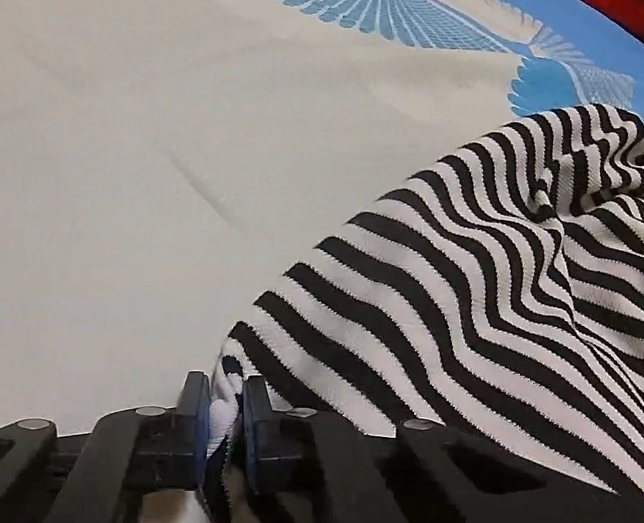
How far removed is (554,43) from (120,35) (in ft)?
1.484

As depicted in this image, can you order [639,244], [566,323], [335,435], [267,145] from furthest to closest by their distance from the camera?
[267,145] > [639,244] > [566,323] > [335,435]

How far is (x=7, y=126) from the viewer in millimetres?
219

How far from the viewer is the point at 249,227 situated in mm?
223

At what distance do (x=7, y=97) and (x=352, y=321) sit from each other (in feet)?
0.686

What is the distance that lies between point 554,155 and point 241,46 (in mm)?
200

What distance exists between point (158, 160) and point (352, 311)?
12.6cm

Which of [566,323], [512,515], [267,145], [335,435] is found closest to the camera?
[512,515]

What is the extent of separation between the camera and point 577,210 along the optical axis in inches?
9.26

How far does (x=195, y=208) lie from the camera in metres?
0.221

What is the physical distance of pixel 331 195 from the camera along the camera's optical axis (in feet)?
0.822

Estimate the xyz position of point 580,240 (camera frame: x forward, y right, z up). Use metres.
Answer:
(0.220, 0.116, 0.009)

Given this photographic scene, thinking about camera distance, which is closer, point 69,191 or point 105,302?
point 105,302

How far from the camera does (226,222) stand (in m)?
0.220

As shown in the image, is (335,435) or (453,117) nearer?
(335,435)

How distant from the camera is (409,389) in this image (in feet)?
0.488

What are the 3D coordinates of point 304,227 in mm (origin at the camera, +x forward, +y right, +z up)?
(232, -7, 15)

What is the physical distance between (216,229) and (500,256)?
11.2cm

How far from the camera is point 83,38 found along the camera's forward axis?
28.2cm

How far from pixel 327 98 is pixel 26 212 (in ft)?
0.595

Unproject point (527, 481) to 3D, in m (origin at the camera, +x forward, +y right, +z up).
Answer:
(0.075, 0.033, -0.033)

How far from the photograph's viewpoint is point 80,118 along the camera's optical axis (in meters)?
0.236

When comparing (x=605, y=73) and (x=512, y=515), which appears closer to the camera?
(x=512, y=515)
